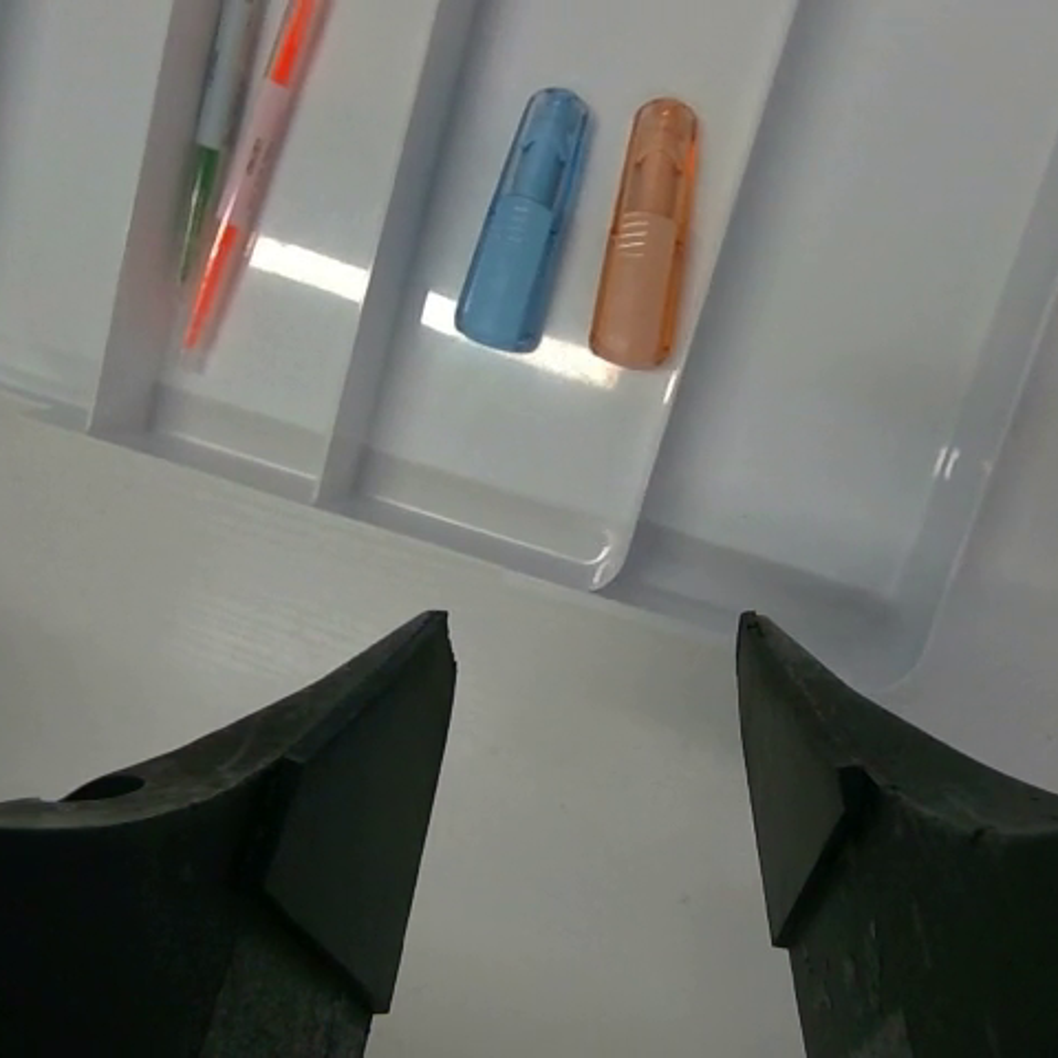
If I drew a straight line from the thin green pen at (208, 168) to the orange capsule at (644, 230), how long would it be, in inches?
approx. 5.9 inches
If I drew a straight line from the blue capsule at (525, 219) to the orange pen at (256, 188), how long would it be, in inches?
approx. 3.8 inches
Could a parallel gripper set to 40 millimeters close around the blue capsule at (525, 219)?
yes
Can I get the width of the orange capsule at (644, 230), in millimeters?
approx. 25 millimeters
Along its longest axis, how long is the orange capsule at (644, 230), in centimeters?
approx. 8.7 centimeters
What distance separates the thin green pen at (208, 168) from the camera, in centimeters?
approx. 29.0 centimeters
